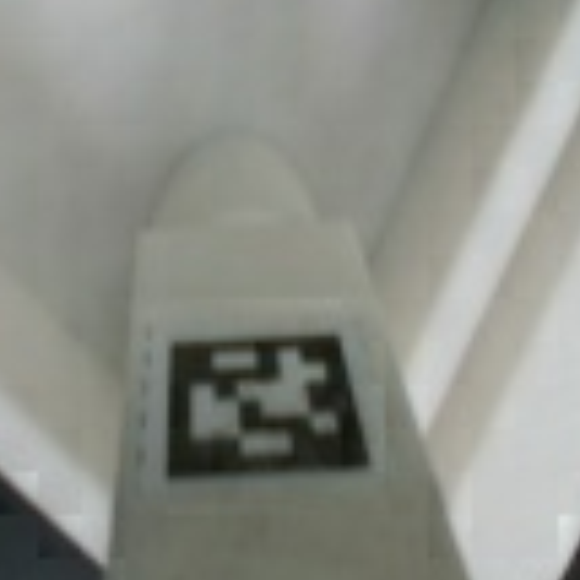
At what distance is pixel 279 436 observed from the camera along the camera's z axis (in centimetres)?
8.1

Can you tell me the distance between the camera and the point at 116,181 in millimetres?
146

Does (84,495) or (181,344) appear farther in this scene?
(84,495)

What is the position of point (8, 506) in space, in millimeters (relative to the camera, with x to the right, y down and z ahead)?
(-53, 23, 157)

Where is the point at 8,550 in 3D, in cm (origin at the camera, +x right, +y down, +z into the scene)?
(-5.4, 2.8, 15.9)

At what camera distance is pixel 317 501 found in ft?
0.247

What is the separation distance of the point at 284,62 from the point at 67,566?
6.8cm

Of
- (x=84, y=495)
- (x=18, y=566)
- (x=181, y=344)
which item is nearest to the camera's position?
(x=181, y=344)

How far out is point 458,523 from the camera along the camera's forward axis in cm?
14.1

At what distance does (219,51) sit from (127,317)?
0.103 ft

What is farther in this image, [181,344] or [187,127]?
[187,127]

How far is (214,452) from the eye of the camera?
7.9 centimetres

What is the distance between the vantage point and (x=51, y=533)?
0.524 ft

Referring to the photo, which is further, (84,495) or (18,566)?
(18,566)

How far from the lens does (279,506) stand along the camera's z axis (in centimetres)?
7.5

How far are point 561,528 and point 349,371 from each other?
68mm

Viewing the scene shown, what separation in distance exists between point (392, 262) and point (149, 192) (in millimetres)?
43

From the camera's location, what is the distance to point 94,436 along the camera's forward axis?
0.136m

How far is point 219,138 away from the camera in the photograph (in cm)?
14.7

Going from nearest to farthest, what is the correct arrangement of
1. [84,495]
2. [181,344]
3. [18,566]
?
[181,344], [84,495], [18,566]

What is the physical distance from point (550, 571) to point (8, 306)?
0.093 m

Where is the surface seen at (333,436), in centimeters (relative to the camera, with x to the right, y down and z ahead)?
(0.4, 0.8, 8.1)

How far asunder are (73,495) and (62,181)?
34 millimetres
